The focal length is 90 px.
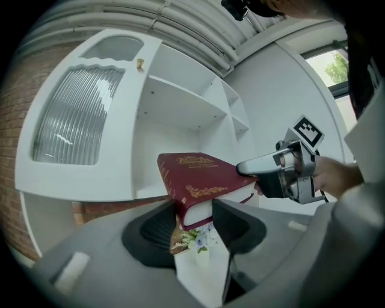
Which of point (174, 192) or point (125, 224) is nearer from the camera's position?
point (125, 224)

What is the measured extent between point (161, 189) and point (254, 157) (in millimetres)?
619

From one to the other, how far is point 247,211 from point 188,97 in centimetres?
36.7

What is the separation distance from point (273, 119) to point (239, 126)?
0.476 m

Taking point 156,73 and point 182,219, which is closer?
point 182,219

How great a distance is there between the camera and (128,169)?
135 mm

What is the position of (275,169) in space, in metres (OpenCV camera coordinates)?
(0.124, 0.023, 0.108)

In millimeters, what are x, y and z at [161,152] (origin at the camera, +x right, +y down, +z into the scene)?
(-157, -9, 432)

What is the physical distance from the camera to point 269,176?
12.7 cm

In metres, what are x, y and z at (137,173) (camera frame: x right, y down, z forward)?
(-0.238, 0.080, 0.351)

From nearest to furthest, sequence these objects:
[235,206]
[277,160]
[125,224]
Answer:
[125,224] → [235,206] → [277,160]

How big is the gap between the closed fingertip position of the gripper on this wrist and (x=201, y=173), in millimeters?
40

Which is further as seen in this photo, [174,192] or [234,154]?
[234,154]

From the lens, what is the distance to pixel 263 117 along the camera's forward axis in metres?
0.740

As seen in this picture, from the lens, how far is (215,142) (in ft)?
1.601

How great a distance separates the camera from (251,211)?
65 mm

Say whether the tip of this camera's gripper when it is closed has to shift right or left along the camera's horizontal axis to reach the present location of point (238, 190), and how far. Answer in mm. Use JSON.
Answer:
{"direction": "right", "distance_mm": 59}

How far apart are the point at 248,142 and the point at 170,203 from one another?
666mm

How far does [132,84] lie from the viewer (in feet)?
0.513

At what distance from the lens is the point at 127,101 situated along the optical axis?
14.8 centimetres

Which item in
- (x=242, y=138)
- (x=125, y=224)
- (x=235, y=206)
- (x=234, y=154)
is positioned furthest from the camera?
(x=242, y=138)

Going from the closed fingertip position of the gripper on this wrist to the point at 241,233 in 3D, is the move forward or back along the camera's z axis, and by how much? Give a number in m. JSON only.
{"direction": "back", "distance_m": 0.052}

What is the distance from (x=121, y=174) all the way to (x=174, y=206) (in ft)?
0.343

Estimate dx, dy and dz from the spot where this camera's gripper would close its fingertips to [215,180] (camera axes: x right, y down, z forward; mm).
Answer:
(24, -16, 18)

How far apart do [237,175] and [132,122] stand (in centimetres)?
21.4

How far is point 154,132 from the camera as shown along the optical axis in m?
0.429

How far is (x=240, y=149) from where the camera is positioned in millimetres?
637
